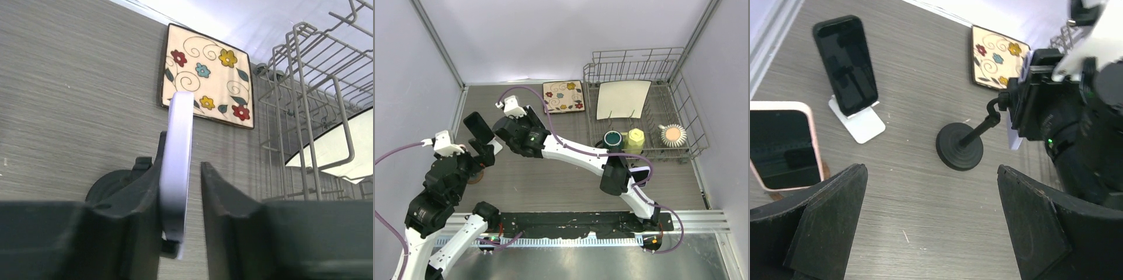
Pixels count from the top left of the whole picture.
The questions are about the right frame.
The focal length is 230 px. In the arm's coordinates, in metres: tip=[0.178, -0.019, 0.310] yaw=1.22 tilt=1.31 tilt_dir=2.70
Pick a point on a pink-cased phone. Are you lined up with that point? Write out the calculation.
Pink-cased phone: at (782, 145)
Spot straight below the gripper: (877, 216)
Gap right in the picture: about -0.130 m
Gap up in the picture: about 0.059 m
Picture right, in the arm's axes = (cos(yaw), sin(yaw)) = (cos(1.22), sin(1.22)) = (0.344, 0.939)
Picture up, in the arm's axes = (-sin(yaw), cos(yaw)) = (-0.939, 0.344)
Move = gap right * picture right + gap up * picture up = -0.130 * (0.344, 0.939) + 0.059 * (-0.939, 0.344) = (-0.100, -0.102) m
Goal = tip + move = (0.178, -0.019) + (-0.100, -0.102) = (0.078, -0.121) m
Length of the move = sqrt((-0.100)^2 + (-0.102)^2) = 0.143 m
Lined up (within 0.02 m)? 0.143 >= 0.02, so no
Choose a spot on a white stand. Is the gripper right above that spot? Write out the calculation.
White stand: at (861, 125)
Spot straight below the gripper: (877, 216)
Gap right in the picture: about -0.049 m
Gap up in the picture: about 0.169 m
Picture right, in the arm's axes = (cos(yaw), sin(yaw)) = (cos(1.22), sin(1.22)) = (0.344, 0.939)
Picture up, in the arm's axes = (-sin(yaw), cos(yaw)) = (-0.939, 0.344)
Move = gap right * picture right + gap up * picture up = -0.049 * (0.344, 0.939) + 0.169 * (-0.939, 0.344) = (-0.176, 0.012) m
Goal = tip + move = (0.178, -0.019) + (-0.176, 0.012) = (0.002, -0.007) m
Length of the move = sqrt((-0.176)^2 + 0.012^2) = 0.176 m
Lined up (within 0.02 m)? 0.176 >= 0.02, so no
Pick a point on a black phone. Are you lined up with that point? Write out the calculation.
Black phone: at (846, 64)
Spot straight below the gripper: (877, 216)
Gap right in the picture: about -0.083 m
Gap up in the picture: about 0.207 m
Picture right, in the arm's axes = (cos(yaw), sin(yaw)) = (cos(1.22), sin(1.22)) = (0.344, 0.939)
Picture up, in the arm's axes = (-sin(yaw), cos(yaw)) = (-0.939, 0.344)
Move = gap right * picture right + gap up * picture up = -0.083 * (0.344, 0.939) + 0.207 * (-0.939, 0.344) = (-0.223, -0.007) m
Goal = tip + move = (0.178, -0.019) + (-0.223, -0.007) = (-0.045, -0.026) m
Length of the move = sqrt((-0.223)^2 + (-0.007)^2) = 0.223 m
Lined up (within 0.02 m)? 0.223 >= 0.02, so no
